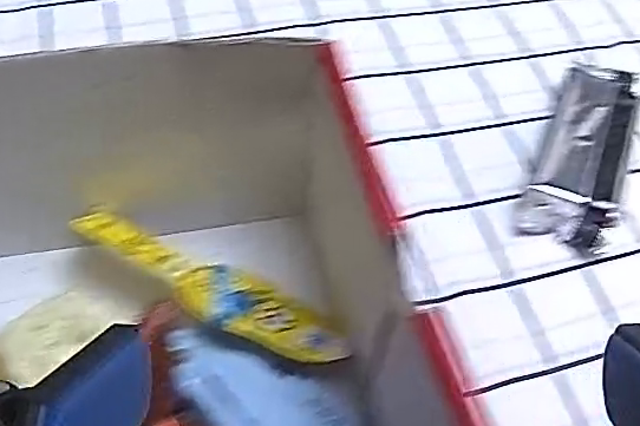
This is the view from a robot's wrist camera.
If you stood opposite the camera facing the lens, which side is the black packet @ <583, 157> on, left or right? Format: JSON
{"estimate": "left"}
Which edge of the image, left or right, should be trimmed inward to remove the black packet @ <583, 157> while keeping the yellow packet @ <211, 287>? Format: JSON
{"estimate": "right"}
